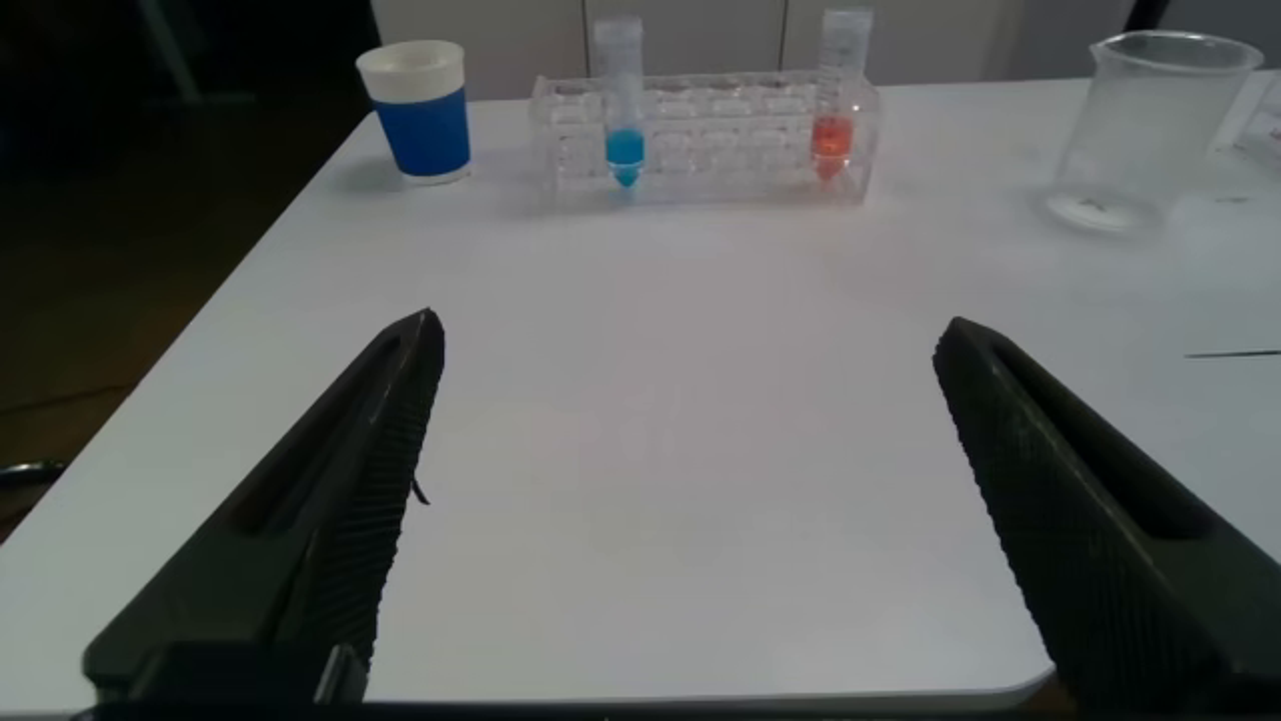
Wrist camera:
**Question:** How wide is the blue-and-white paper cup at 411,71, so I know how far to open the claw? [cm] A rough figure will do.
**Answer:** About 6 cm

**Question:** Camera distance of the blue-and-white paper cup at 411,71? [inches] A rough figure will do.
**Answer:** About 18 in

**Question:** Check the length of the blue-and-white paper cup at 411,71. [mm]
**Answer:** About 105 mm

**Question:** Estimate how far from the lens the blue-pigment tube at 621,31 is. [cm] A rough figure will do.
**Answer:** About 41 cm

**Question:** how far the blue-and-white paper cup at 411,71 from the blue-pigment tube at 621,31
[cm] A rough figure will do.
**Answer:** About 15 cm

